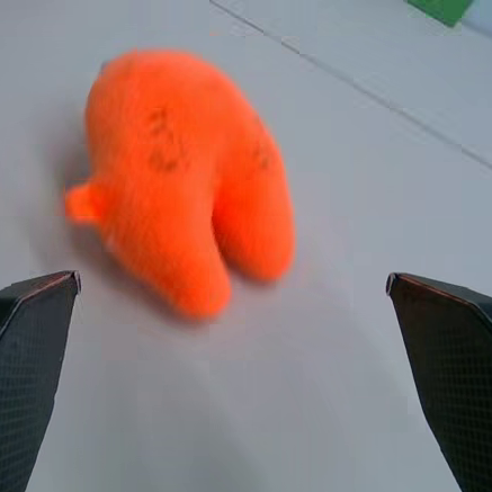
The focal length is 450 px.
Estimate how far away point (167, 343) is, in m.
0.18
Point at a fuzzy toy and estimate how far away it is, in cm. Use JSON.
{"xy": [185, 188], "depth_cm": 15.5}
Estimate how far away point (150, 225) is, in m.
0.15
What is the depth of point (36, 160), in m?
0.20
